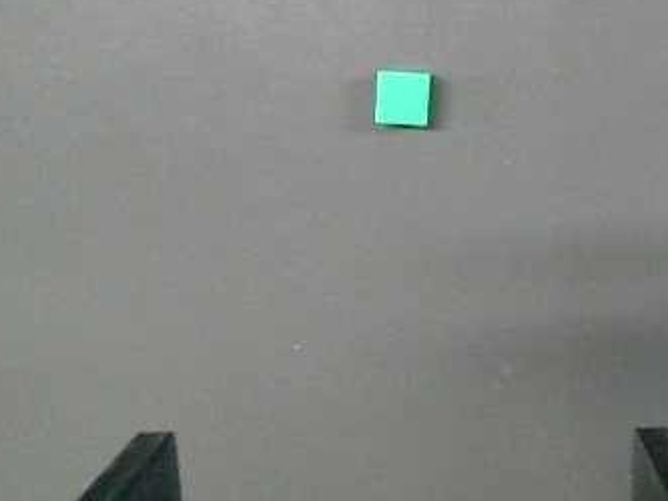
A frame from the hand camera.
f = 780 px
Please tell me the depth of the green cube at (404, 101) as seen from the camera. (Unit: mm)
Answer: 522 mm
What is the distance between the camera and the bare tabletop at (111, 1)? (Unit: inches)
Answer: 22.4 in
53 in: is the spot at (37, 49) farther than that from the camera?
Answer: no
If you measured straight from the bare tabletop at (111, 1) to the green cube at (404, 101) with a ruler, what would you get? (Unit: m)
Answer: 0.223 m
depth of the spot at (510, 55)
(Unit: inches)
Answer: 20.8 in
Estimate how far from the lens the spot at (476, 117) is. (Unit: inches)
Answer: 21.4 in
